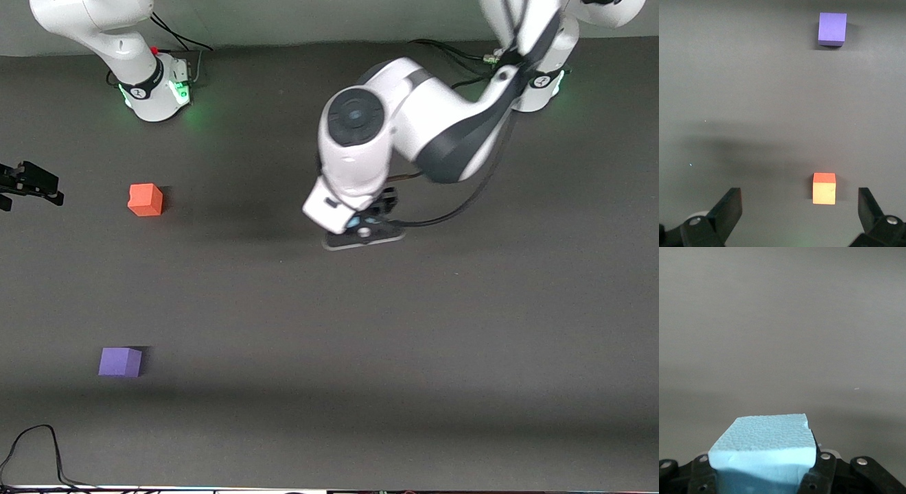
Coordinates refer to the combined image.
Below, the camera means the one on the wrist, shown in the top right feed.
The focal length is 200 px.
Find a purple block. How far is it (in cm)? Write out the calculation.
Pixel: (831, 27)
Edges: (819, 29), (845, 30)
Span in the image = sqrt((845 - 819)^2 + (30 - 29)^2) = 26 px
Real span: about 6.1 cm
Depth = focal length * real span / span in the image = 200 * 6.1 / 26 = 46.9 cm
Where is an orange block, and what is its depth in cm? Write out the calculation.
Pixel: (824, 188)
Edges: (824, 173), (824, 204)
Span in the image = 204 - 173 = 31 px
Real span: about 8.3 cm
Depth = focal length * real span / span in the image = 200 * 8.3 / 31 = 53.5 cm
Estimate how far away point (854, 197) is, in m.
0.584
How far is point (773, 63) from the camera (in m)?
0.531
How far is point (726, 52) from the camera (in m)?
0.535
